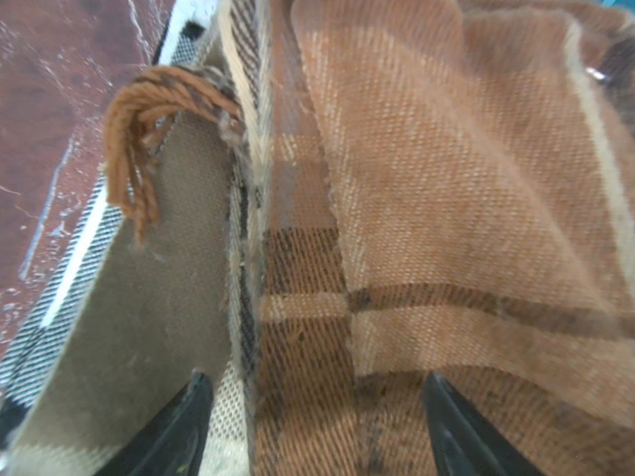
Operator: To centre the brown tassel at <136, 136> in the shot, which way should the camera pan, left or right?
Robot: Left
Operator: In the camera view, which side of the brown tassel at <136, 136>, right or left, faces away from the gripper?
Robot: Left
